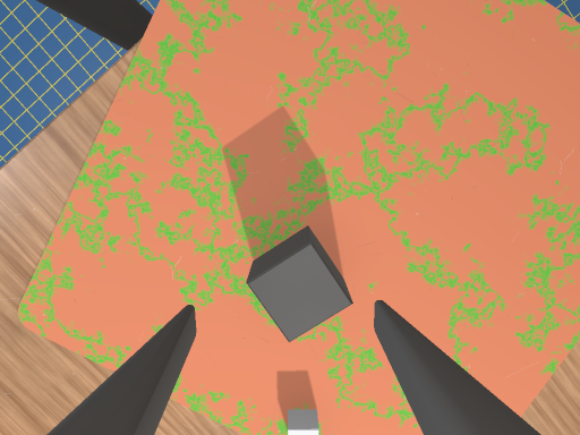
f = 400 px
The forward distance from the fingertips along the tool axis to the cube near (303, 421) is 123 millimeters.
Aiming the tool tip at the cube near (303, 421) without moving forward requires 14 millimeters to the right and 147 millimeters down.
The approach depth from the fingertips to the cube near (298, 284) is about 93 millimeters.
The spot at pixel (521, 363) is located 253 millimeters from the end effector's fingertips.
